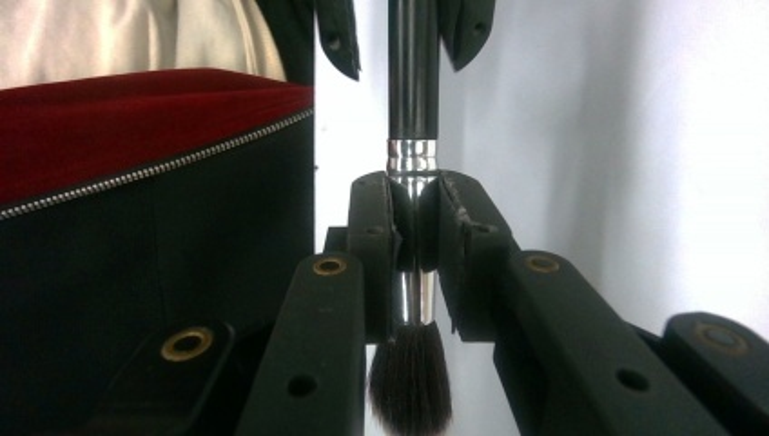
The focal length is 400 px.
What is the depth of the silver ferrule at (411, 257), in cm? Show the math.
Actual size ≈ 4.2 cm
Edges: (411, 140), (411, 324)
Size in pixels = 324 - 140 = 184 px
Distance = focal length × actual size / size in pixels = 400 × 4.2 / 184 = 9.1 cm
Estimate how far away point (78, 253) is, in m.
0.18
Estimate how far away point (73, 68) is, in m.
0.19
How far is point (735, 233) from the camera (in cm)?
10.9
